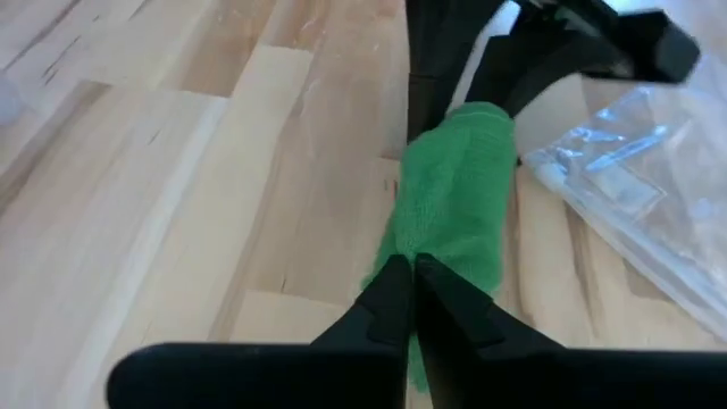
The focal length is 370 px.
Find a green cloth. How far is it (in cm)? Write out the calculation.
Position in the image: (458, 163)
Endpoints: (400, 183), (506, 201)
Size in the image = √((506 − 400)² + (201 − 183)²) = 108 px
Physical size ≈ 4.0 cm
Distance from the camera = focal length × physical size ÷ size in the image = 370 × 4.0 ÷ 108 = 13.7 cm
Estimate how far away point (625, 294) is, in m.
0.171
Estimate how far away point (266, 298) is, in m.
0.153
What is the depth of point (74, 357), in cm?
13.3
